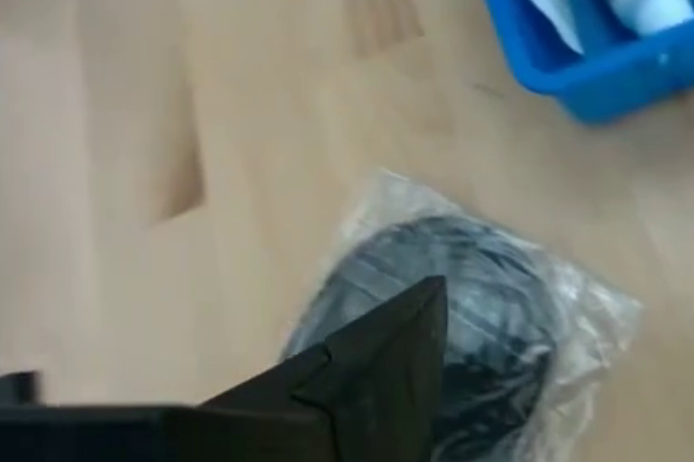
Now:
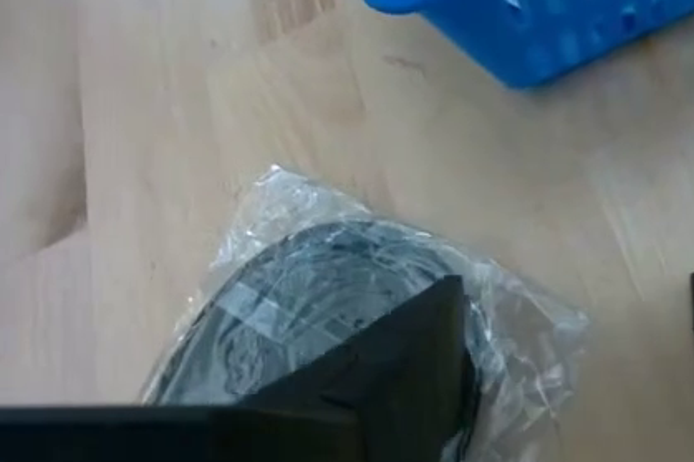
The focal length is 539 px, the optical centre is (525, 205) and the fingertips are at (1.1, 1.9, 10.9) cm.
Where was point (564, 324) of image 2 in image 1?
[614, 305]
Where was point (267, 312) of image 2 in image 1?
[385, 283]
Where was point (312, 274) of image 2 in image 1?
[420, 255]
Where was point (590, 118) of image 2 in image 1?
[636, 149]
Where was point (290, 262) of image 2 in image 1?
[400, 245]
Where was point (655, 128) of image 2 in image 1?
[685, 161]
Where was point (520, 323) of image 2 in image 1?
[585, 303]
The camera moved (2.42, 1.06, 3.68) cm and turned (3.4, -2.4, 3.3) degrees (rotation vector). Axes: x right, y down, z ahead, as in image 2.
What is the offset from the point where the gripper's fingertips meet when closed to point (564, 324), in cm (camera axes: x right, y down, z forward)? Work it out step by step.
In image 1: (614, 305)
Lens distortion: small
Without the rotation = (614, 305) rotated by (-3.4, 2.4, -3.3) degrees = (645, 333)
Parallax in x = 645 - 564 = 81 px
Pixels from centre = 645 - 525 = 120 px
Depth = (focal length · move right - pixels from centre · move ahead) / parallax = (539 · 2.42 - 120 · 3.68) / 81 = (1304.38 - 441.6) / 81 = 862.78 / 81 = 10.7 cm
Right of the camera = (x - centre x) · depth / focal length = (564 - 525) · 10.7 / 539 = 0.8 cm
Down from the camera = (y - centre y) · depth / focal length = (324 - 205) · 10.7 / 539 = 2.4 cm
Offset = (right, down, depth) - fingertips = (0.8, 2.4, 10.7) - (1.1, 1.9, 10.9) = (-0.3, 0.5, -0.2) cm
If I closed now, would that point be between the fingertips? yes
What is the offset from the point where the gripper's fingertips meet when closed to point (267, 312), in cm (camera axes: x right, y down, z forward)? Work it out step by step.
In image 1: (385, 283)
Lens distortion: small
Without the rotation = (385, 283) rotated by (-3.4, 2.4, -3.3) degrees = (413, 322)
Parallax in x = 413 - 267 = 146 px
Pixels from centre = 413 - 525 = -112 px
Depth = (focal length · move right - pixels from centre · move ahead) / parallax = (539 · 2.42 - (-112) · 3.68) / 146 = (1304.38 - (-412.16)) / 146 = 1716.54 / 146 = 11.8 cm
Right of the camera = (x - centre x) · depth / focal length = (267 - 525) · 11.8 / 539 = -5.6 cm
Down from the camera = (y - centre y) · depth / focal length = (312 - 205) · 11.8 / 539 = 2.3 cm
Offset = (right, down, depth) - fingertips = (-5.6, 2.3, 11.8) - (1.1, 1.9, 10.9) = (-6.7, 0.4, 0.9) cm
If I closed now, would that point be between the fingertips? no
